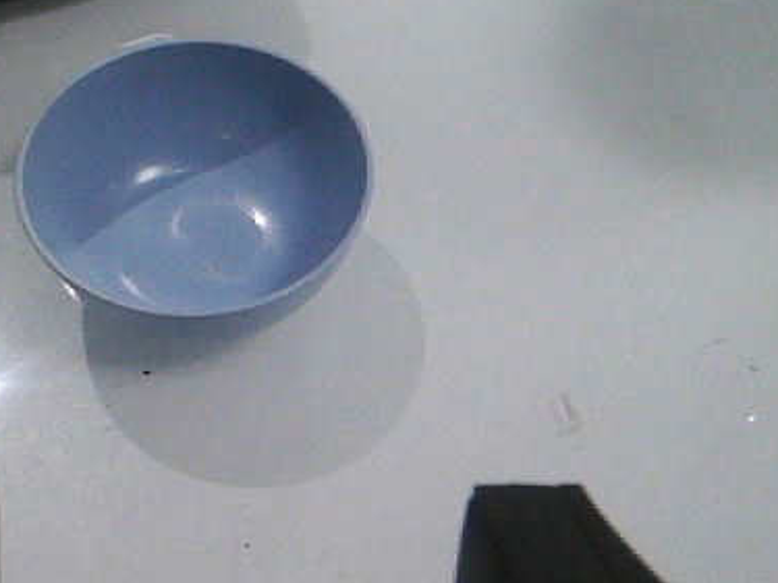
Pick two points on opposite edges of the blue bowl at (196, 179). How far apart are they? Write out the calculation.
Physical size ≈ 13.2 cm
Edge pixels: (15, 179), (370, 179)
Apparent size = 370 − 15 = 355 px
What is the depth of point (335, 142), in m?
0.400
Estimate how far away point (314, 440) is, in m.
0.381
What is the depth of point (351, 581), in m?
0.352
